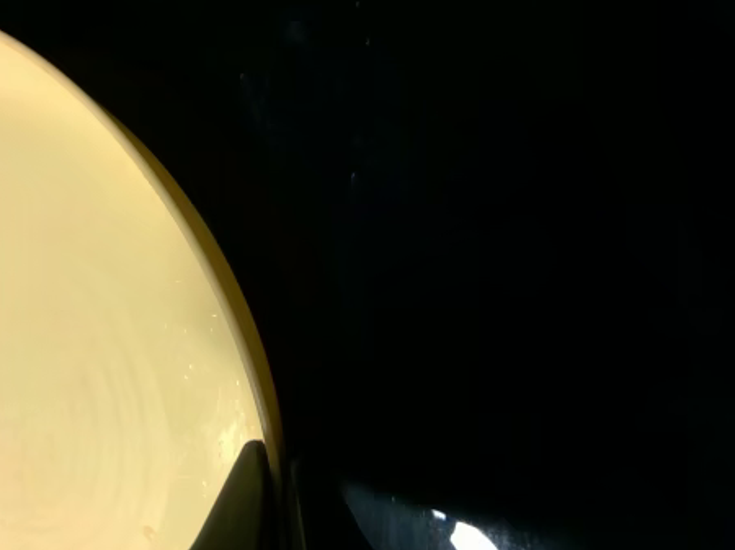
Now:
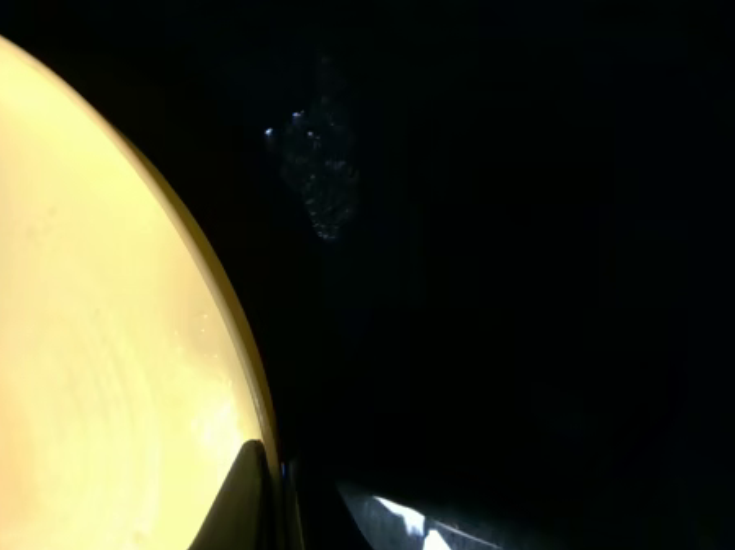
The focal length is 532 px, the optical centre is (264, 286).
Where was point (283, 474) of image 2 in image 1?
on the gripper
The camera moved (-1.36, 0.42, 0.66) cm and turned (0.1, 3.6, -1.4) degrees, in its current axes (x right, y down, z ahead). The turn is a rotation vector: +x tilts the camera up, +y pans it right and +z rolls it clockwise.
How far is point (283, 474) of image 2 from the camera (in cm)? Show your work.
Same point in image 1: it moves with the camera, so can't triangulate
Depth by eye ≈ 8.4 cm
